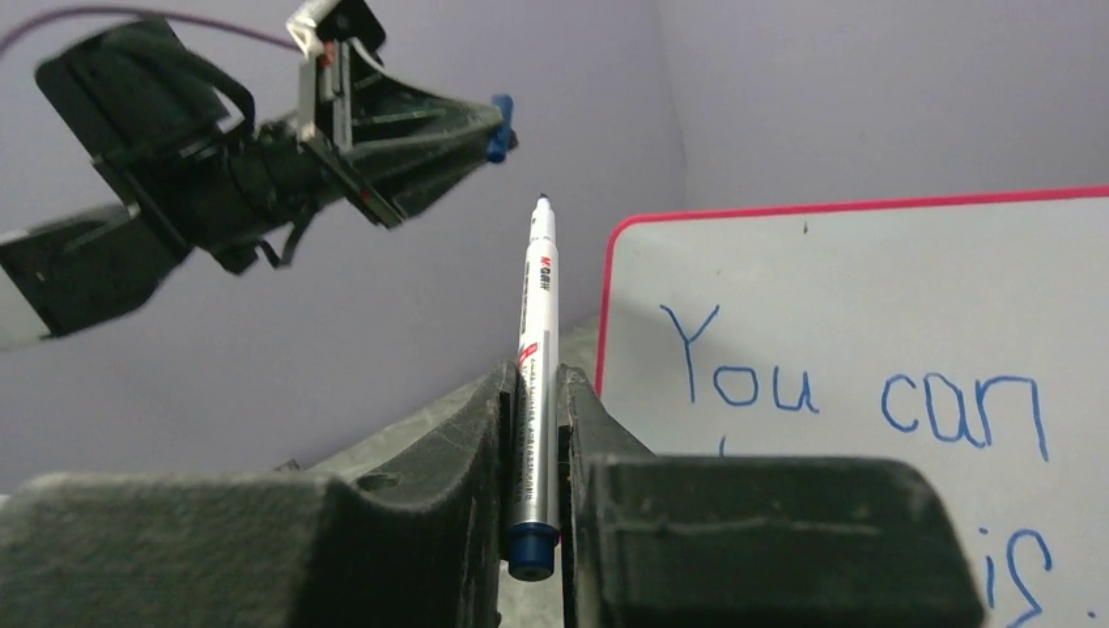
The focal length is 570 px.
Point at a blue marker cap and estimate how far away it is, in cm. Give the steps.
Position in the image: (532, 537)
Edges: (533, 523), (533, 581)
Apparent span = 581 − 523 = 58 px
Physical span ≈ 1.0 cm
Depth = focal length × physical span ÷ apparent span = 570 × 1.0 ÷ 58 = 9.8 cm
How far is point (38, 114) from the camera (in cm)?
51.9
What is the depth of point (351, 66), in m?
0.32
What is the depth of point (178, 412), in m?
0.64
